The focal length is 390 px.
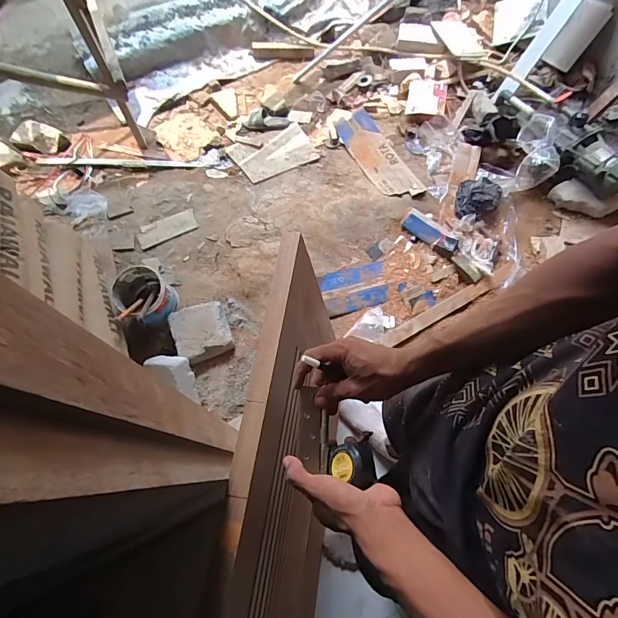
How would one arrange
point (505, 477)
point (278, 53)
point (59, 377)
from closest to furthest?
point (59, 377)
point (505, 477)
point (278, 53)

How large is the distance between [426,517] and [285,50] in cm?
223.7

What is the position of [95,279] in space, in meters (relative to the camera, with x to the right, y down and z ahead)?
(-0.703, -0.096, 1.276)

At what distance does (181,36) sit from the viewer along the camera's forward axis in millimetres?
1846

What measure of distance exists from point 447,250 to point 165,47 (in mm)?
1623

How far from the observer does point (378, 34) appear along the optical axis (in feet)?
6.672

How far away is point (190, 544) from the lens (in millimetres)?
1369

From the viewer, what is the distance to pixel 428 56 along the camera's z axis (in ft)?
6.365

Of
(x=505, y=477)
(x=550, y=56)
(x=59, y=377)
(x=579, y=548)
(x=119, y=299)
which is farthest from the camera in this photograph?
(x=550, y=56)

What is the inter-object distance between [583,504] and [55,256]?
1.291 meters

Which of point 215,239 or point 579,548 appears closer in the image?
point 579,548

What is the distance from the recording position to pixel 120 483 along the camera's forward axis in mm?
211

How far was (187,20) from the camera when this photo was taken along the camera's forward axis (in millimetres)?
1825

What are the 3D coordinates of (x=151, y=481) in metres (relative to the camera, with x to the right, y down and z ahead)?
(-0.102, 0.111, 0.250)

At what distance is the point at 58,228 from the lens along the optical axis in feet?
3.914

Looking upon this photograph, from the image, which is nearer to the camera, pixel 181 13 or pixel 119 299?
pixel 119 299

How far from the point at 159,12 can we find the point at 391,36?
1.158m

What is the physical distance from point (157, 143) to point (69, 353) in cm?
186.4

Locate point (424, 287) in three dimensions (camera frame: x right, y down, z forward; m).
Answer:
(0.449, -0.083, 1.502)

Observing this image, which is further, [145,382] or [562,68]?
[562,68]

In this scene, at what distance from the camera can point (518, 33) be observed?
6.062 feet

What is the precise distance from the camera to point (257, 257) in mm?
1501

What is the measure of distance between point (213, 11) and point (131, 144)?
781 mm
